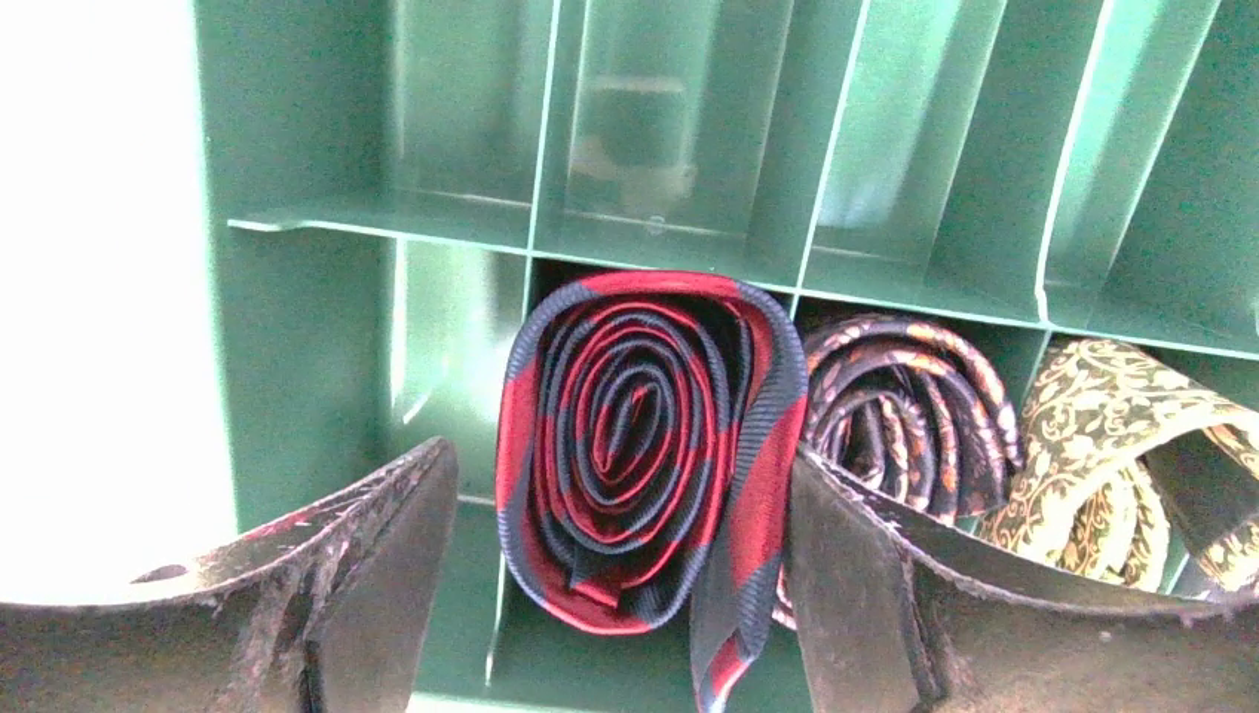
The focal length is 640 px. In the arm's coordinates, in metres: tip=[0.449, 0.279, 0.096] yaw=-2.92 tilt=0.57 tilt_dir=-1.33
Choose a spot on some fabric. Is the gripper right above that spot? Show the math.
Fabric: pixel (653, 415)
Where the gripper would land: (615, 403)
Error right in the image ~ 0.011 m
Error up in the image ~ -0.005 m
Image right, in the arm's axes = (cos(yaw), sin(yaw)) = (cos(-2.92), sin(-2.92)) = (-0.976, -0.220)
Image up, in the arm's axes = (-sin(yaw), cos(yaw)) = (0.220, -0.976)
Move = error right * image right + error up * image up = 0.011 * (-0.976, -0.220) + (-0.005) * (0.220, -0.976) = (-0.012, 0.002) m
Goal = tip + move = (0.449, 0.279) + (-0.012, 0.002) = (0.437, 0.281) m
Distance to move = sqrt((-0.012)**2 + 0.002**2) = 0.012 m
Lined up (within 0.02 m)? 0.012 < 0.02, so yes
